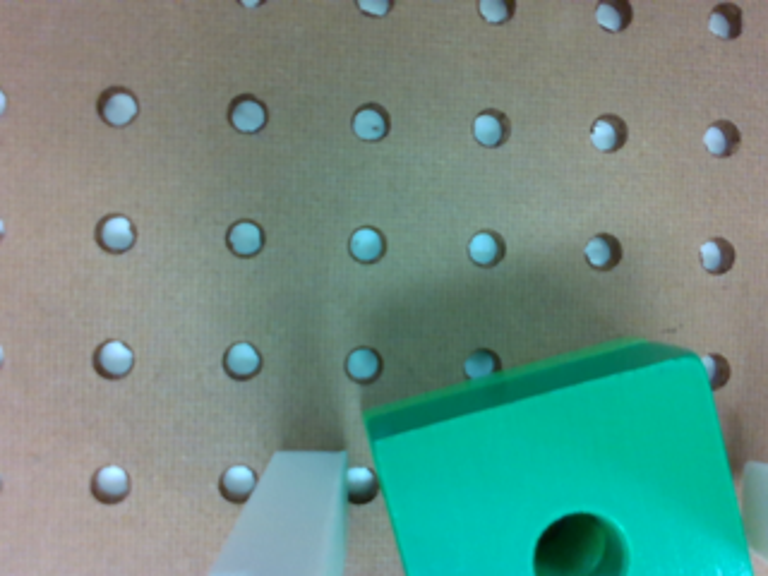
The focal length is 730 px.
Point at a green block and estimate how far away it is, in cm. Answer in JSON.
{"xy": [562, 478], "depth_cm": 12.8}
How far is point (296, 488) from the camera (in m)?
0.134
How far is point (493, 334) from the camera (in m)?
0.157
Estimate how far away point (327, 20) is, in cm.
15.2
